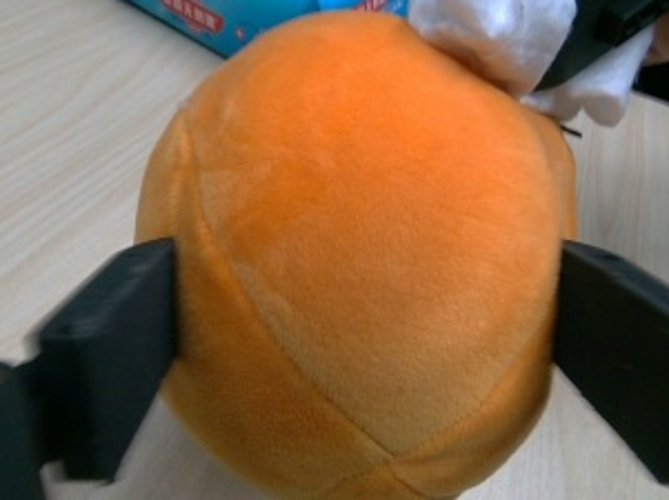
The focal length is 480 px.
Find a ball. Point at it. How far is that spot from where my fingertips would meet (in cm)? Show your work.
Where the fingertips would meet: pixel (358, 265), depth ≈ 11.4 cm
Ball: pixel (370, 243), depth ≈ 7.5 cm
Forward = object depth − fingertip depth = 7.5 − 11.4 = -3.9 cm
Right of the fingertips ≈ -0.1 cm
Down from the fingertips ≈ -0.6 cm
Distance = √(forward² + right² + down²) = √((-3.9)² + (-0.1)² + (-0.6)²) = 3.9 cm
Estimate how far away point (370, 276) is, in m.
0.085
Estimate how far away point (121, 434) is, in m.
0.066
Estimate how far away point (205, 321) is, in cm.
8.0
